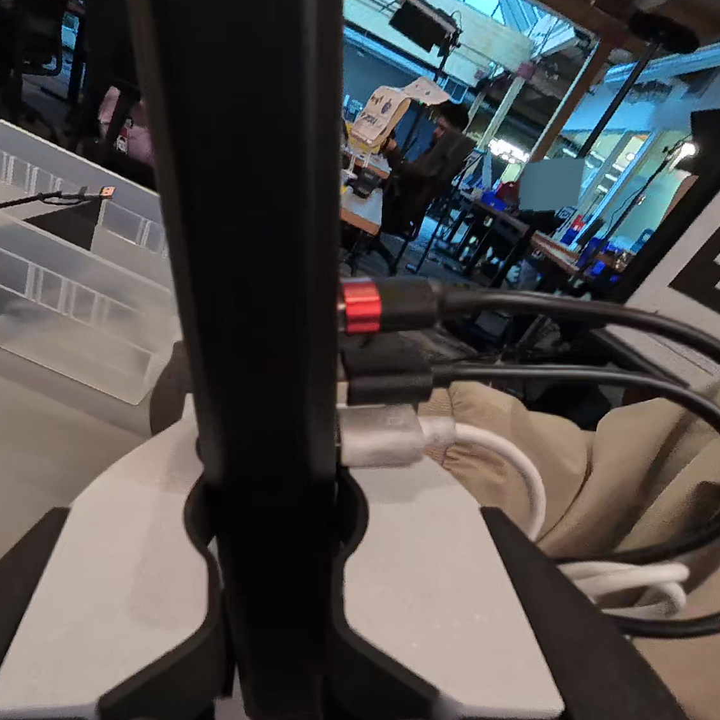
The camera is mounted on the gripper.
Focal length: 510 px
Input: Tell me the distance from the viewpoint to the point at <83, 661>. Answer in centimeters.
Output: 5.6
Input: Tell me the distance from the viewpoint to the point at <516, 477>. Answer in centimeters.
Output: 34.5
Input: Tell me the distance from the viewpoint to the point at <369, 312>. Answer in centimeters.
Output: 8.5
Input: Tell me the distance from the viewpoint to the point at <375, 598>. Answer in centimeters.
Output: 7.1
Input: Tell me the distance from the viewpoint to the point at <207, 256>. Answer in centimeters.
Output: 6.4
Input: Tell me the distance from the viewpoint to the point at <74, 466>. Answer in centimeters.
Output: 28.8
